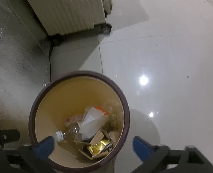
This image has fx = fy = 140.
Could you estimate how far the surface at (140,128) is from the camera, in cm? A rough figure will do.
52 cm
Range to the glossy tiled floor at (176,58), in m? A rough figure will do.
0.65 m
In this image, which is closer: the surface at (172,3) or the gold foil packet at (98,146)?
the gold foil packet at (98,146)
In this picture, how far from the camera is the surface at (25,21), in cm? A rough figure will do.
52 cm
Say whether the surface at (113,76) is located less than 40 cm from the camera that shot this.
no
